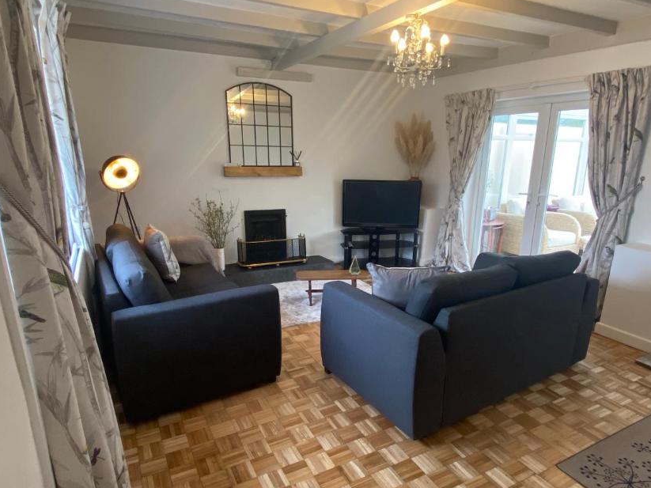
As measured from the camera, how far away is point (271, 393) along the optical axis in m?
2.60

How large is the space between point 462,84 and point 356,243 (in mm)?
2402

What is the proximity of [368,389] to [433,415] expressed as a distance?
0.40 metres

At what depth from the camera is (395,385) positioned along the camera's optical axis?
6.84 ft

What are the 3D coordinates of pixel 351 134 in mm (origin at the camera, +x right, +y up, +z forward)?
(354, 1440, 5491)

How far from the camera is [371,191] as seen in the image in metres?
5.43

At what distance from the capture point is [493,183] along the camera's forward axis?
5.02 meters

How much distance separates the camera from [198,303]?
2.27 m

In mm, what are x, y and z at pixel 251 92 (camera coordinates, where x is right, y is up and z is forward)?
(-839, 1733, 4831)

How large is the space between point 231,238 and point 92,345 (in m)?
3.53

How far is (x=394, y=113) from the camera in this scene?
18.7 ft

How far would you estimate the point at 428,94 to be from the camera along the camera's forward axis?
5.60 metres

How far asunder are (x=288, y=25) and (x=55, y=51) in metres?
1.80

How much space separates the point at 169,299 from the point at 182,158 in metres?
2.63

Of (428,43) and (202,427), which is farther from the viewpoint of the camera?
(428,43)

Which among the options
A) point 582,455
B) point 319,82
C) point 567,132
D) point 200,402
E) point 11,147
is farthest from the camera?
point 319,82

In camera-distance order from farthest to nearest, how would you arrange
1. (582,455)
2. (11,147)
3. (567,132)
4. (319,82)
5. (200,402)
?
(319,82) > (567,132) > (200,402) > (582,455) > (11,147)

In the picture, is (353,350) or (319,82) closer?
(353,350)

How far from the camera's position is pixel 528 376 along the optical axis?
97.7 inches

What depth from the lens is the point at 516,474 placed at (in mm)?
1917

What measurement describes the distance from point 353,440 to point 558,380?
1577mm

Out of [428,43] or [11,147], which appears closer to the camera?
[11,147]

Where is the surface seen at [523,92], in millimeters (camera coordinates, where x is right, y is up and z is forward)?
(2105, 1600, 4360)
